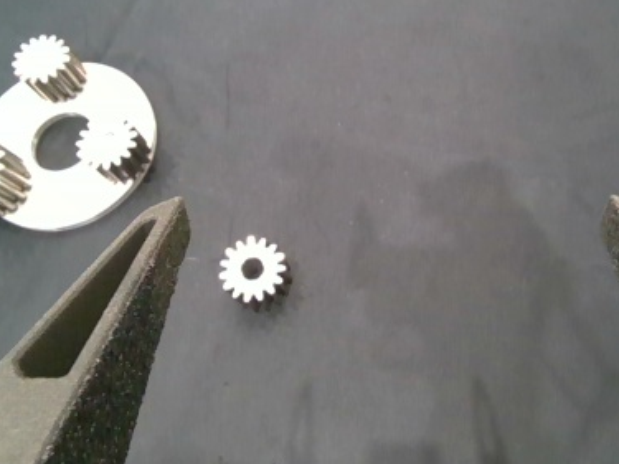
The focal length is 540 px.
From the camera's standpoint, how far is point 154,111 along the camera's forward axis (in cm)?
41.9

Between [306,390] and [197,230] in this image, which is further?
[197,230]

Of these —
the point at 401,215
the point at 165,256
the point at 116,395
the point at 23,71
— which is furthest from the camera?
the point at 23,71

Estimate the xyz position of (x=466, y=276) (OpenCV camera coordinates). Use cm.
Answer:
(10.2, 2.9, 34.3)

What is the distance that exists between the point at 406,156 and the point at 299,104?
9.0 cm

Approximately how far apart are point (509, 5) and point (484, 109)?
0.322 ft

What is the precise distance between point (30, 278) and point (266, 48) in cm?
24.2

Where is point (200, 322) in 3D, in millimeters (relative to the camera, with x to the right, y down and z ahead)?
(-71, 60, 357)

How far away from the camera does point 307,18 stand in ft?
1.413

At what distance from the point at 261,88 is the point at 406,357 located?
0.745 feet

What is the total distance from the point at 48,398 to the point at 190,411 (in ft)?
0.917

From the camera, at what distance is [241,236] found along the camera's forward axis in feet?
1.225

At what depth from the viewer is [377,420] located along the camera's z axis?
1.050 feet

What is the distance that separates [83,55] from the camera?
448 mm

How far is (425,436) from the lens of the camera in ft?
1.027

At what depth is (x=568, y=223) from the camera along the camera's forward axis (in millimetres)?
345

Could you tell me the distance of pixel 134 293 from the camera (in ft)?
0.315

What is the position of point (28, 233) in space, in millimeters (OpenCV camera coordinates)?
(-200, 1, 397)

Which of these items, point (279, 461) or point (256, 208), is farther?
point (256, 208)

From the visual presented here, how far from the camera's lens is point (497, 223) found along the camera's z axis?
1.154ft

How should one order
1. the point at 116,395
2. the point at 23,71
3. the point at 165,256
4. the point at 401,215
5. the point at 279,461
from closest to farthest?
the point at 116,395
the point at 165,256
the point at 279,461
the point at 401,215
the point at 23,71

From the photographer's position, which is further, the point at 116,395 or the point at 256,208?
the point at 256,208

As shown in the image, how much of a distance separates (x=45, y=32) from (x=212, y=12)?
0.142 meters
